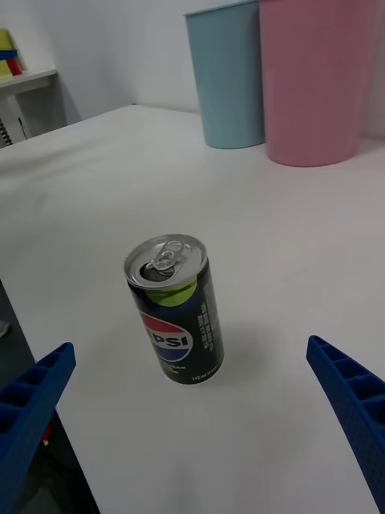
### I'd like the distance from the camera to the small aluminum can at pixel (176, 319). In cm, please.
18.6 cm

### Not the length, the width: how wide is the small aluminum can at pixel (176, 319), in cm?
4.7 cm

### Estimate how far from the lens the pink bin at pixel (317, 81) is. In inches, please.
16.4 in

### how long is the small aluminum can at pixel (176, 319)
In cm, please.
11.0 cm

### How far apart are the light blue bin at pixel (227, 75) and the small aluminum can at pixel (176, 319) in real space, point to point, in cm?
49.0 cm

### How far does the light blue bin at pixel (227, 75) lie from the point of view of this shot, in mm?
526 mm

